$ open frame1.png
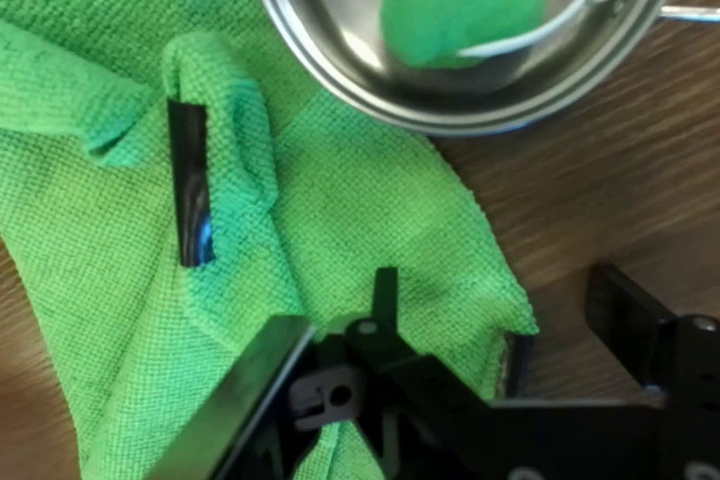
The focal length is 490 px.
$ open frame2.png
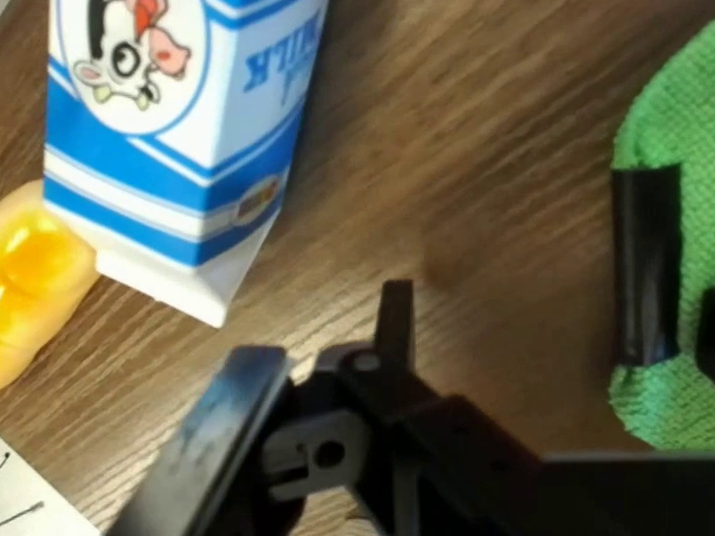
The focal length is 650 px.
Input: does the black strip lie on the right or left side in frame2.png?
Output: right
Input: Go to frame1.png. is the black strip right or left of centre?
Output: left
